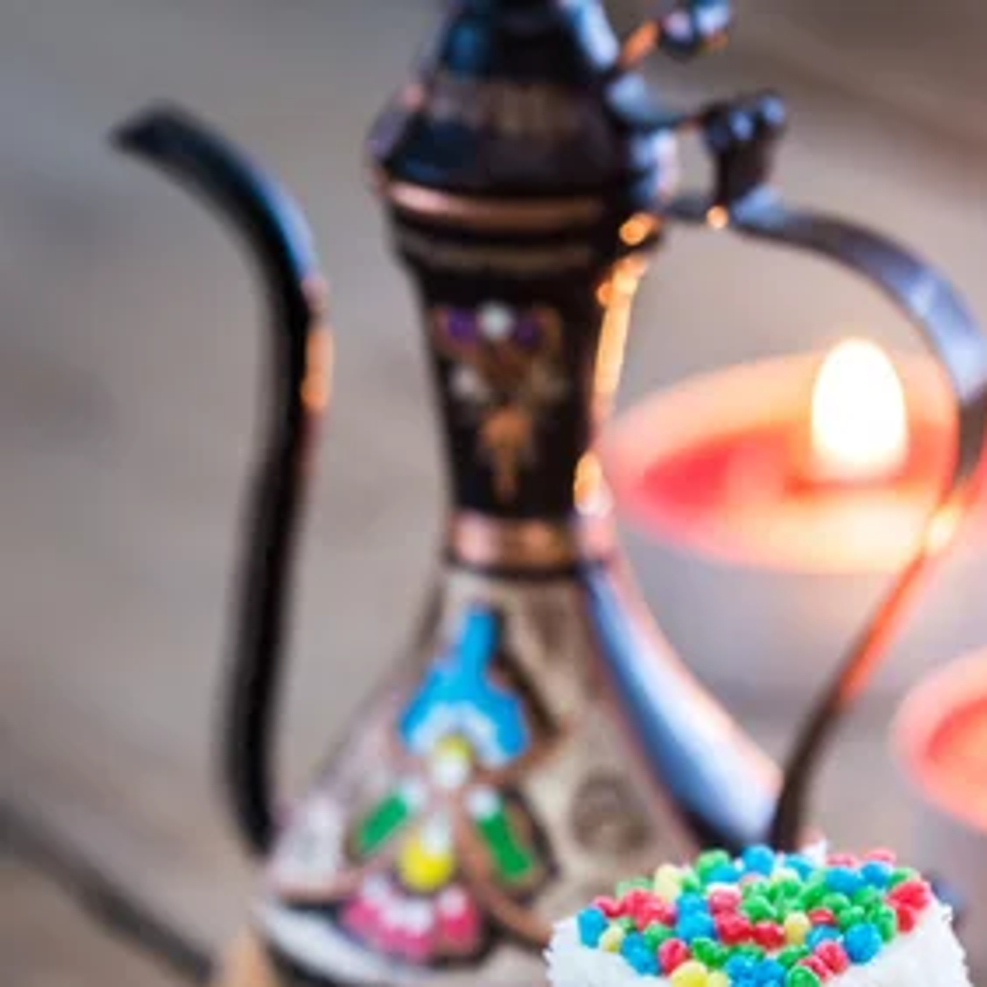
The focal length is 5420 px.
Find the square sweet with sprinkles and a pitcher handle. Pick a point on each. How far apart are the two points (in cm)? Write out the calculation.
Square sweet with sprinkles: at (761, 974), depth ≈ 32.8 cm
Pitcher handle: at (943, 341), depth ≈ 37.8 cm
Difference across the image ≈ 4.7 cm
Depth difference = 37.8 - 32.8 = 5.0 cm
Straight-line distance = sqrt(difference across the image^2 + depth difference^2) = sqrt(4.7^2 + 5.0^2) = 6.9 cm
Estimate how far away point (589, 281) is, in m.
0.39
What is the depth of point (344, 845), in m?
0.40
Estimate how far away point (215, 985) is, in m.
0.46
